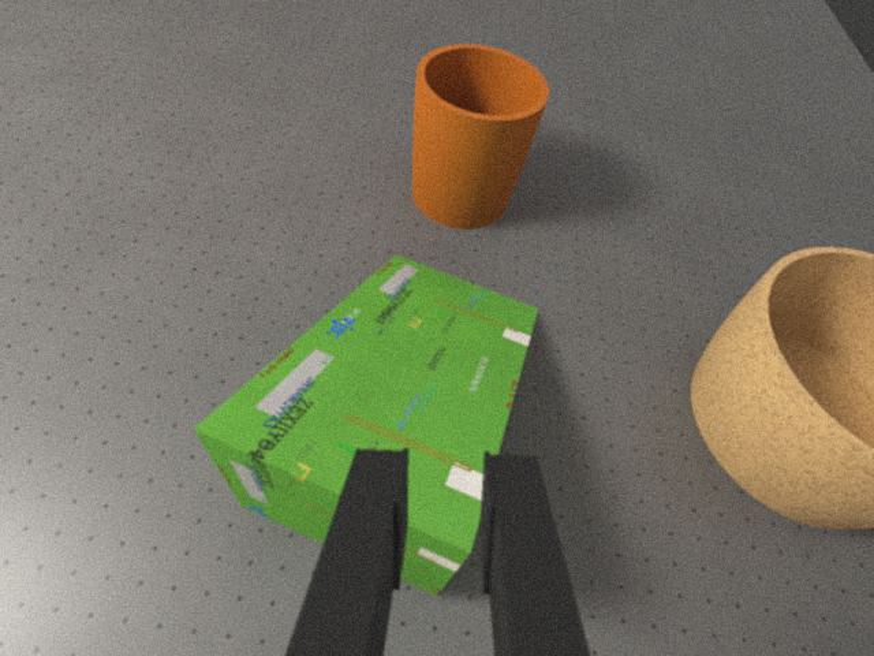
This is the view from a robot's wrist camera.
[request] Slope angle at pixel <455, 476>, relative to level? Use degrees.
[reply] 26°.
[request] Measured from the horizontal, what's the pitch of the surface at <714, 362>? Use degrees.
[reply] 84°.
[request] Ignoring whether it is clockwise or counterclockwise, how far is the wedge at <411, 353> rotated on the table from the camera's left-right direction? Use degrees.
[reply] 68°.
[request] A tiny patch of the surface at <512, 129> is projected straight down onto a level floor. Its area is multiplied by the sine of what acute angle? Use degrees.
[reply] 2°.
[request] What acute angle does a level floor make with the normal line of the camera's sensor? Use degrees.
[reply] 55°.
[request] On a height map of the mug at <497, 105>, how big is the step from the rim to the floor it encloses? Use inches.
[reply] 3.5 inches.
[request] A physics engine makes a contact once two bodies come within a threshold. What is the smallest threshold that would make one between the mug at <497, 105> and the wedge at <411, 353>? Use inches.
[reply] 1.6 inches.
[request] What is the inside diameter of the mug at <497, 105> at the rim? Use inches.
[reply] 2.9 inches.
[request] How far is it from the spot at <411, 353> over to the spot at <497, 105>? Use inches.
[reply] 8.3 inches.
